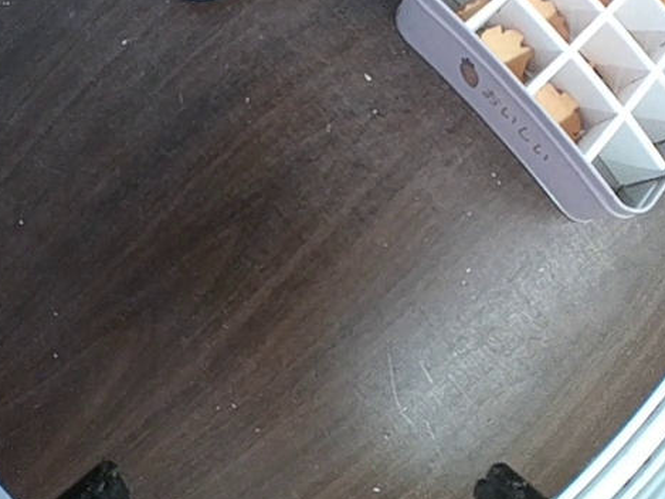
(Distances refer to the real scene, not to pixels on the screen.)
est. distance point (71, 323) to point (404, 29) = 26.5cm
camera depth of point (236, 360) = 26.1cm
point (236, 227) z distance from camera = 26.2cm
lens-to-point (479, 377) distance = 27.1cm
